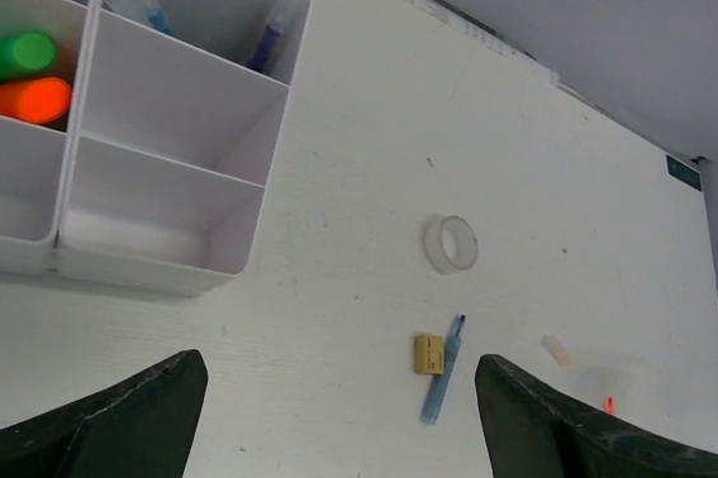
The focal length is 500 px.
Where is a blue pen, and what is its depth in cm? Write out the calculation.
Location: (434, 398)
Opposite edges: (427, 422), (462, 315)
Apparent size = √((462 − 427)² + (422 − 315)²) = 113 px
Actual size ≈ 10.4 cm
Distance = focal length × actual size ÷ apparent size = 500 × 10.4 ÷ 113 = 46.0 cm
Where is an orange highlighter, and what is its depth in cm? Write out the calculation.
Location: (38, 101)
Opposite edges: (25, 82), (31, 122)
Apparent size = √((31 − 25)² + (122 − 82)²) = 40 px
Actual size ≈ 1.7 cm
Distance = focal length × actual size ÷ apparent size = 500 × 1.7 ÷ 40 = 21.2 cm
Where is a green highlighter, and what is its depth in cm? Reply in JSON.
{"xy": [13, 57], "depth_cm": 21.4}
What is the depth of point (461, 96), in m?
0.515
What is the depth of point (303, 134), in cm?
40.1
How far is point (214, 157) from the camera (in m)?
0.338
